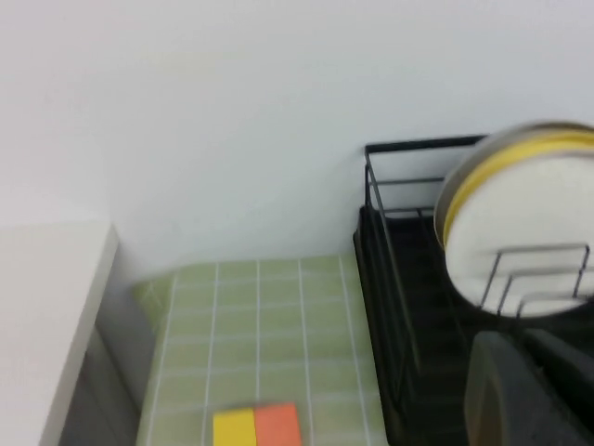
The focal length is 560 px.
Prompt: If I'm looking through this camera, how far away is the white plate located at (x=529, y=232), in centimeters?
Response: 53.0 cm.

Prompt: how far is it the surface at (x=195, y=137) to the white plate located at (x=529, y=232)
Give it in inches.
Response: 13.8 in.

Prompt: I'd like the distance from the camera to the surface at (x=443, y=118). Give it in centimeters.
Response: 58.7 cm.

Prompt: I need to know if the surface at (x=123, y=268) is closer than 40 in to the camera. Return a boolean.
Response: True

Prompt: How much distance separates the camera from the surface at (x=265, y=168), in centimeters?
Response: 62.7 cm.

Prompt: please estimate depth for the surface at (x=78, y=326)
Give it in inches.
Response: 23.4 in.

